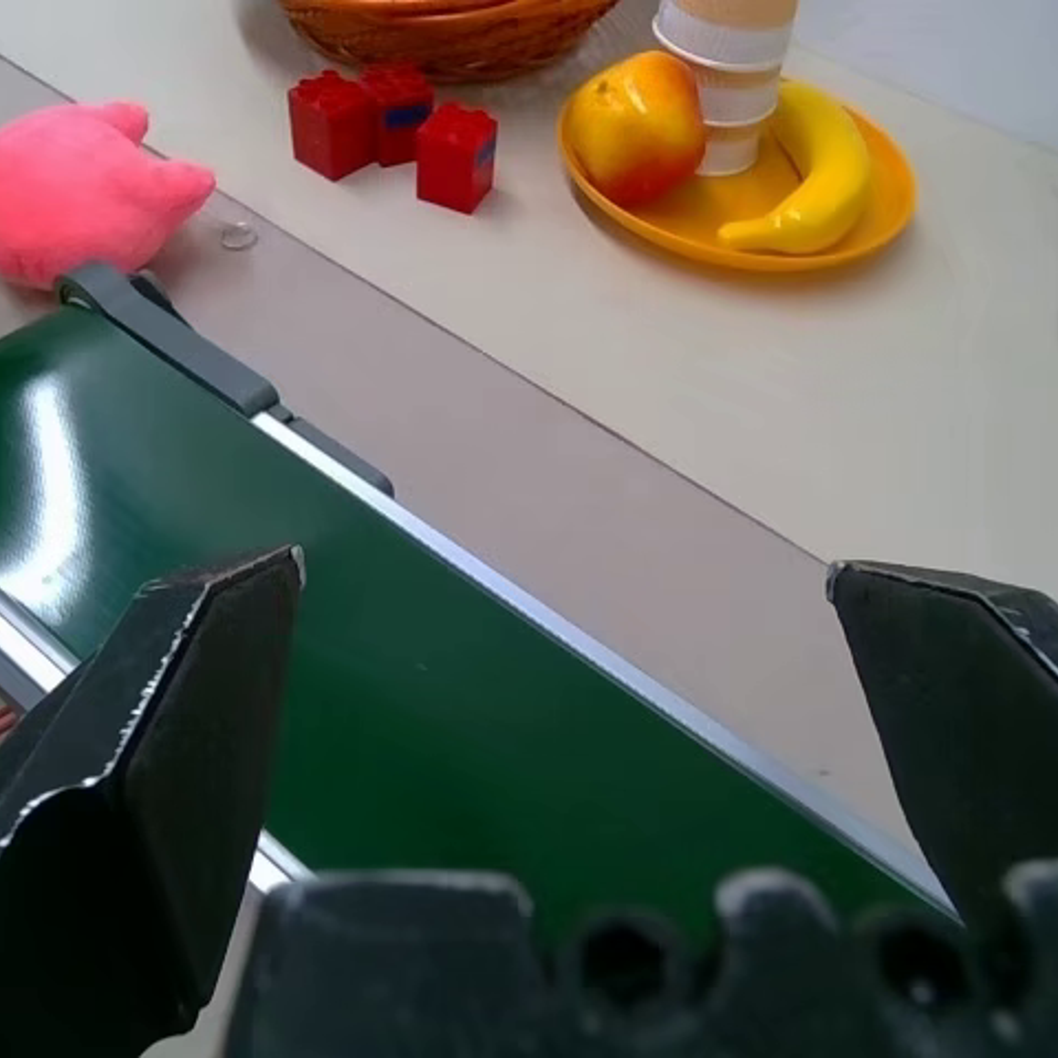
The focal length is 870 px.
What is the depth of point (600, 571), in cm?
31.4
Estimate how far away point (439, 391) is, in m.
0.361
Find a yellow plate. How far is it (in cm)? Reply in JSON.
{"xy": [682, 221], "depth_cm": 43.7}
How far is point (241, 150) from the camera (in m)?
0.449
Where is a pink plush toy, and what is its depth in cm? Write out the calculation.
Position in the image: (60, 192)
Edge pixels: (7, 126), (144, 263)
Span in pixels = √((144 - 7)² + (263 - 126)²) = 194 px
Real span ≈ 8.2 cm
Distance from the camera = focal length × real span / span in pixels = 870 × 8.2 / 194 = 36.8 cm
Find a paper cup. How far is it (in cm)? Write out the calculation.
Position in the image: (754, 42)
Edge pixels: (657, 36), (790, 36)
Span in pixels = 790 - 657 = 133 px
Real span ≈ 6.4 cm
Distance from the camera = focal length × real span / span in pixels = 870 × 6.4 / 133 = 41.9 cm
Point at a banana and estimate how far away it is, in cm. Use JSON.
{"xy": [814, 131], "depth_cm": 45.5}
